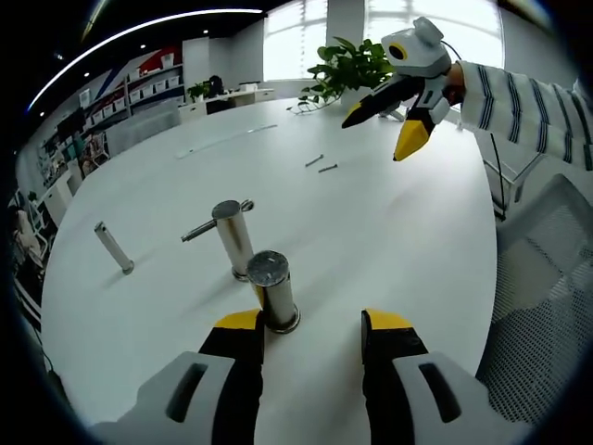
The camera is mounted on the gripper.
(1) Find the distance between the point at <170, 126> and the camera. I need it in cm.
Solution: 69.9 cm.
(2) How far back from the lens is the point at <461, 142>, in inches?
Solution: 24.8 in.
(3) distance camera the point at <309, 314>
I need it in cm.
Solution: 13.0 cm.
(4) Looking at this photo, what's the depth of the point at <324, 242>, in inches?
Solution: 7.2 in.
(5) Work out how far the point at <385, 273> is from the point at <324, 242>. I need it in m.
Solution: 0.063 m.
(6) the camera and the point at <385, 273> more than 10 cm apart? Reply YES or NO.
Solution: YES.
